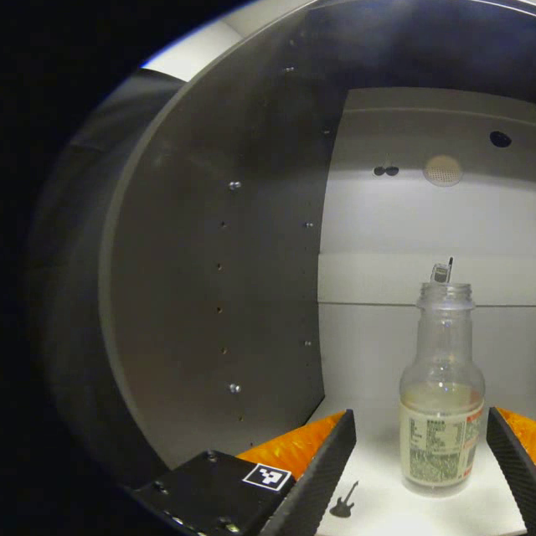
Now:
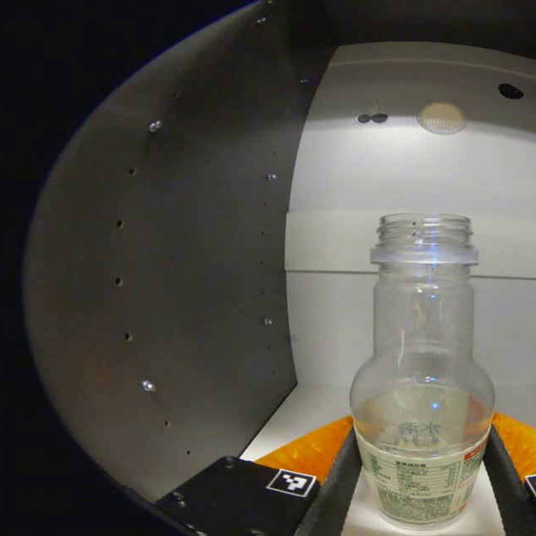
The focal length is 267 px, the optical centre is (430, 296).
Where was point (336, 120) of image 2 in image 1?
[355, 171]
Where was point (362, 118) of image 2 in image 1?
[377, 171]
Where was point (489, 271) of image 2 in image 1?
[486, 302]
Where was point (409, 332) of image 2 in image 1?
[435, 343]
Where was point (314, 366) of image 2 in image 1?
[340, 381]
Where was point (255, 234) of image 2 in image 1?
[298, 272]
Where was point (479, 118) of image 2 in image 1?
[474, 169]
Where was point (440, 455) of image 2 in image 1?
[455, 416]
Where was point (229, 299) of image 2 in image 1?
[282, 325]
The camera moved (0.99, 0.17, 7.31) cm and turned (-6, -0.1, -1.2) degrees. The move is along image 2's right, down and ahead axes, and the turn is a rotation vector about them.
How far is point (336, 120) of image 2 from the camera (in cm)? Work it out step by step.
Match in image 1: (355, 171)
Lens distortion: too large to triangulate
Depth by eye ≈ 24.7 cm
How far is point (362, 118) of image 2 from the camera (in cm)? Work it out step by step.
Match in image 1: (377, 171)
Lens distortion: too large to triangulate
Depth by eye ≈ 25.1 cm
